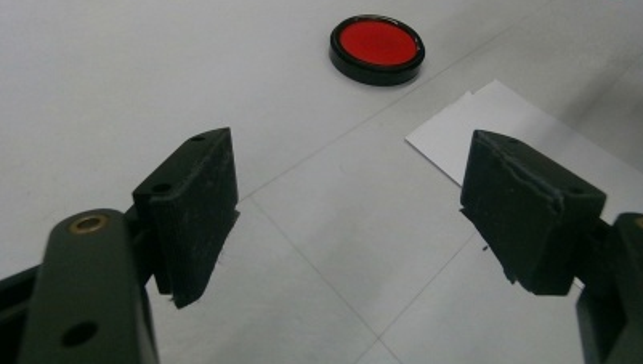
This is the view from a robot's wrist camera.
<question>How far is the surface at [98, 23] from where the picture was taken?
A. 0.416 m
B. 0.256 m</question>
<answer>B.</answer>
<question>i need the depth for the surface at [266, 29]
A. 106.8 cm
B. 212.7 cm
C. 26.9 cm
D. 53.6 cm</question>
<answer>C.</answer>
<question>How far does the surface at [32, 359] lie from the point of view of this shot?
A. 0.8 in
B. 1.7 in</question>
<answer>B.</answer>
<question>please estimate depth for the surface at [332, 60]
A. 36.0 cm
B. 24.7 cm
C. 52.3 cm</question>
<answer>B.</answer>
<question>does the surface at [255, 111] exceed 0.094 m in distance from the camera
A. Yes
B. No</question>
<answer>A.</answer>
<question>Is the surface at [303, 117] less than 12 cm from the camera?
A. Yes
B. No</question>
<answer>B.</answer>
